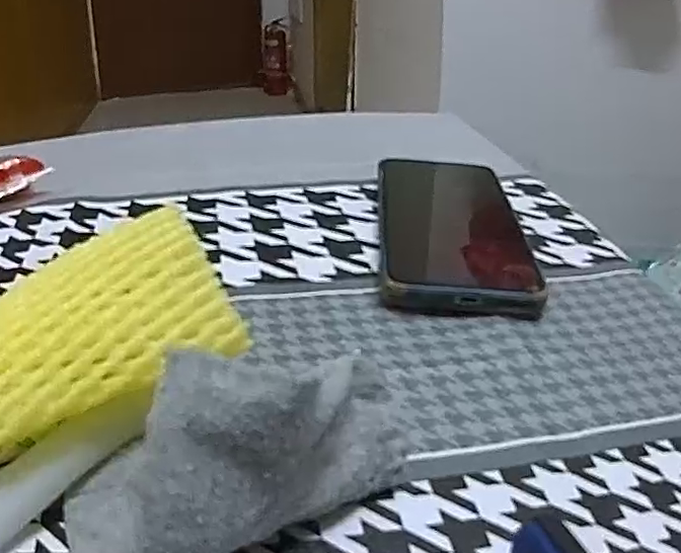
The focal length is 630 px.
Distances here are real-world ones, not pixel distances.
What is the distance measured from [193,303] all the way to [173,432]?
0.202ft

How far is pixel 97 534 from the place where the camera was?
155 millimetres

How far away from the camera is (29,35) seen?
7.370ft

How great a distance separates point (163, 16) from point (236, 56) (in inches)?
20.44

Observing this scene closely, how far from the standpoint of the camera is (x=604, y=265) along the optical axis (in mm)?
319

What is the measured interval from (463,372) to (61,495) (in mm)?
154

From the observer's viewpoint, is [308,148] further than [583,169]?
No

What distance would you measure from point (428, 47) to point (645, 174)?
0.66 metres

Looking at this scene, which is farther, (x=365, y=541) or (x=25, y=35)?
(x=25, y=35)

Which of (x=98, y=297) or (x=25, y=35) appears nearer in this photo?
(x=98, y=297)

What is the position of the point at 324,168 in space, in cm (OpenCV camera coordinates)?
(-1.0, -7.4, 42.3)

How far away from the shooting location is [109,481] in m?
0.17

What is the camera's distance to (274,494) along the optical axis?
0.484ft

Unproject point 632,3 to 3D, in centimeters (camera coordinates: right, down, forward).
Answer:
(70.6, -65.1, 125.4)

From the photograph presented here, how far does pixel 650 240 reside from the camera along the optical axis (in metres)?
1.59

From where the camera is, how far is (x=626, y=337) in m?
0.26

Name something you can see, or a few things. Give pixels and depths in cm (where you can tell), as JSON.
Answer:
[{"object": "grey sock", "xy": [231, 471], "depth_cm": 13.8}, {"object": "yellow foam net", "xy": [69, 339]}, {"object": "phone", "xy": [454, 238], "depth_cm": 30.9}]

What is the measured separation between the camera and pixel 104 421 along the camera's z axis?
0.562ft
